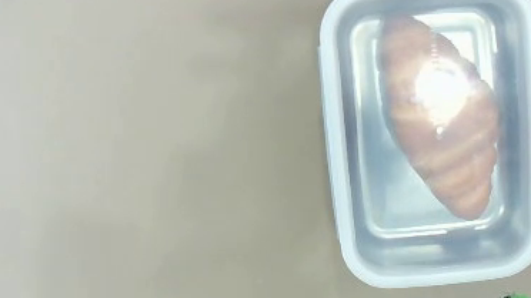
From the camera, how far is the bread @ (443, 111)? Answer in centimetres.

31.5

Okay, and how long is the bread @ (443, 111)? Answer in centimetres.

14.3

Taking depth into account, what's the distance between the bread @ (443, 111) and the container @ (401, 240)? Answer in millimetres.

115

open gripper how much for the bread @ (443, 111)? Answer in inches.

2.7

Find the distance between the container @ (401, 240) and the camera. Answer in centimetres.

38.6

